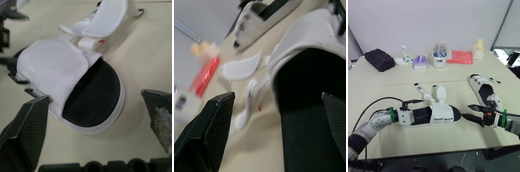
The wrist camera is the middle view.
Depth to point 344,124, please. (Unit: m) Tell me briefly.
Along the camera's viewing axis, point 344,124 is 0.07 m out.
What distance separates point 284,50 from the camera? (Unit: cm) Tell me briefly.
From the lens, point 284,50 is about 12 cm away.
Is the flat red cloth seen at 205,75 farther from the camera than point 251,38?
yes
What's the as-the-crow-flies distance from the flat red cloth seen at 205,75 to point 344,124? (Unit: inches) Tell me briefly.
From the flat red cloth seen at 205,75 to point 344,124 it is 22 in.
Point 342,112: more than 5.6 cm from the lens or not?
yes
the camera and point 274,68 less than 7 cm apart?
no
